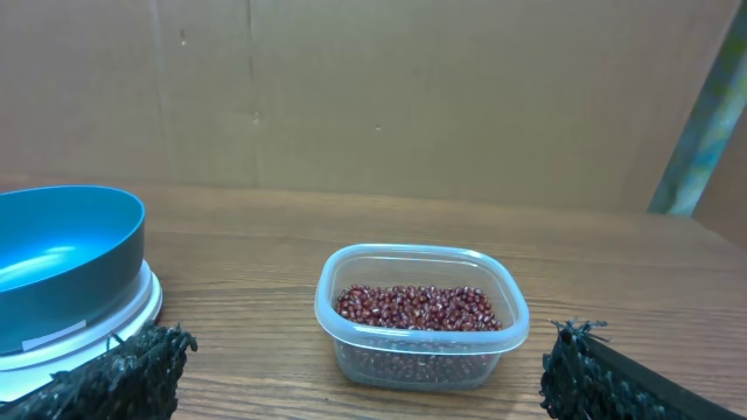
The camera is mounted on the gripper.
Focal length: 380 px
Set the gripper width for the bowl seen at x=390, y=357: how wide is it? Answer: 0.150 m.
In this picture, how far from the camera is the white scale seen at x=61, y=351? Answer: 0.263 m.
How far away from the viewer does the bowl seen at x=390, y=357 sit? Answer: 0.265 m.
